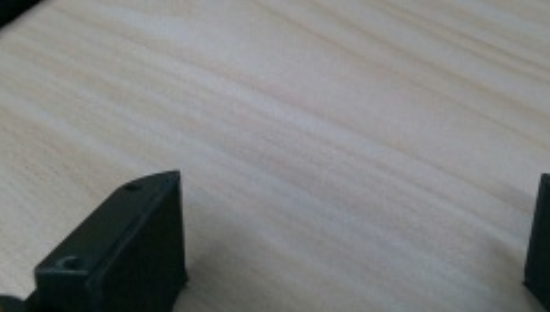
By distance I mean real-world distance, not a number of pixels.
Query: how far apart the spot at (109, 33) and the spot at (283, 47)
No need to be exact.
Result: ~49 mm
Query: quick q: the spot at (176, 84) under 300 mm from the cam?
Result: yes
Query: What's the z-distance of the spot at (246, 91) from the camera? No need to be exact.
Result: ~131 mm
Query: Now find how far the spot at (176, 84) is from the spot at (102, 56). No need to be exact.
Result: ~24 mm
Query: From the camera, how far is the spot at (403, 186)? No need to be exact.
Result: ~114 mm
